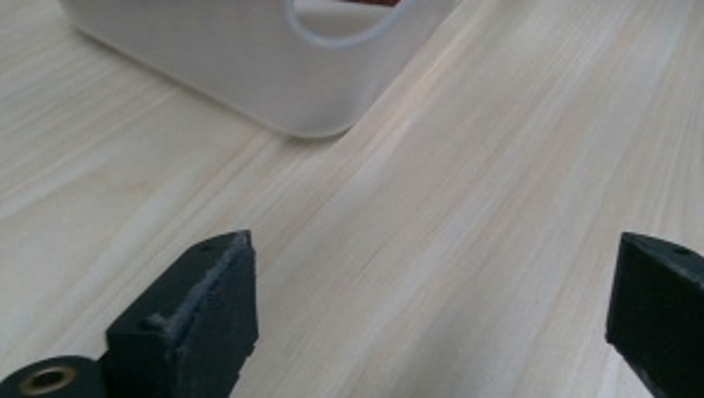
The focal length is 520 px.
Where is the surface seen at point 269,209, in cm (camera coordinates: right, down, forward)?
(-2.8, 0.4, 17.7)

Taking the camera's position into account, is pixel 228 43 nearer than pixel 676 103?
Yes

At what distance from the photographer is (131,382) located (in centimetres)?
6.5

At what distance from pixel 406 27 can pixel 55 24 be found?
144mm

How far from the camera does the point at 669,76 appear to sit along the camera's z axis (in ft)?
0.802

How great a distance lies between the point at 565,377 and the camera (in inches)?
5.87

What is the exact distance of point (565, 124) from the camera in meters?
0.217

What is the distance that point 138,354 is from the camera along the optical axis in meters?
0.064

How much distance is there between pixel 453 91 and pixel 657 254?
15.9 centimetres

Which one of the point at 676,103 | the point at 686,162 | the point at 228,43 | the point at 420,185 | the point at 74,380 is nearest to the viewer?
the point at 74,380

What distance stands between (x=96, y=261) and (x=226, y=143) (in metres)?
0.060

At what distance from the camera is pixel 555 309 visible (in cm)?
16.3

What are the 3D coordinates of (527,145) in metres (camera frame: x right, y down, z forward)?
(0.072, -0.022, 0.207)

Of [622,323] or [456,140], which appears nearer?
[622,323]

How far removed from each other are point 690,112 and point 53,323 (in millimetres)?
266

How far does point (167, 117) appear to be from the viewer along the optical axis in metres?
0.197

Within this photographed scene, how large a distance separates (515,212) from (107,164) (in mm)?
144

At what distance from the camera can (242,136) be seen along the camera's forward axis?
0.641 feet

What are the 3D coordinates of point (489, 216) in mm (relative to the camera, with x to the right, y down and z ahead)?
(50, 6, 183)

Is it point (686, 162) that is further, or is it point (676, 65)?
point (676, 65)

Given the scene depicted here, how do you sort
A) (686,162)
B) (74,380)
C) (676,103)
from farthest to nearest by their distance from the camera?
(676,103), (686,162), (74,380)

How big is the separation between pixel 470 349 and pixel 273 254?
69 mm

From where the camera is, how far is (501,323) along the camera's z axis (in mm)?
159
